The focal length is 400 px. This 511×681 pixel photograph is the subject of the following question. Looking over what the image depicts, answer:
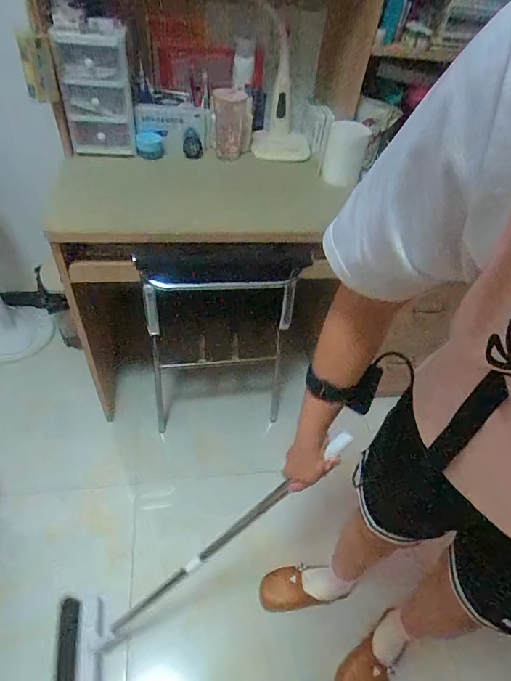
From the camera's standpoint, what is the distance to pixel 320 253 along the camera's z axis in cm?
90.3

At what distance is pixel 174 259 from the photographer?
2.798 feet

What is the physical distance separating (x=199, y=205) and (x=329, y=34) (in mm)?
529

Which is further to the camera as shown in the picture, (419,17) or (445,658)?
(445,658)

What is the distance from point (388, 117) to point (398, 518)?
3.174 feet

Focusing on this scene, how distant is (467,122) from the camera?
219mm

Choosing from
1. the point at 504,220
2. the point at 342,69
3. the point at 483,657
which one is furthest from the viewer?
the point at 483,657

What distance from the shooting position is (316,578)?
41.11 inches

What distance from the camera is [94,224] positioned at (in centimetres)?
112.2

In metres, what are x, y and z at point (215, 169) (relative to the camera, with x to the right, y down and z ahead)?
(-0.106, -0.460, 1.087)

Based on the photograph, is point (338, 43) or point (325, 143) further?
point (325, 143)

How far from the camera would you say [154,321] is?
1018mm

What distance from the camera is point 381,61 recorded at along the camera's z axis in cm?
96.5

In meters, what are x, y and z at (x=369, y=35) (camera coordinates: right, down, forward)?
(0.267, -0.711, 0.944)

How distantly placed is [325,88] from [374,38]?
158 millimetres

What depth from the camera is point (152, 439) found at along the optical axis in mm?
1416

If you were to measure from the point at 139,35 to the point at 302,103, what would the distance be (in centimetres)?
47.1

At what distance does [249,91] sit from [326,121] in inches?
8.61

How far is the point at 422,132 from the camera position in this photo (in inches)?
9.67

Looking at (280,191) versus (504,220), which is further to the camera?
(280,191)

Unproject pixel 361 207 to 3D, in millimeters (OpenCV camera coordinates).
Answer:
(90, -112, 341)

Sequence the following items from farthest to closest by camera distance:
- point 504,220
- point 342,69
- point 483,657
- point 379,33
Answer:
1. point 483,657
2. point 342,69
3. point 379,33
4. point 504,220

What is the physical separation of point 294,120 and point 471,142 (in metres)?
1.124
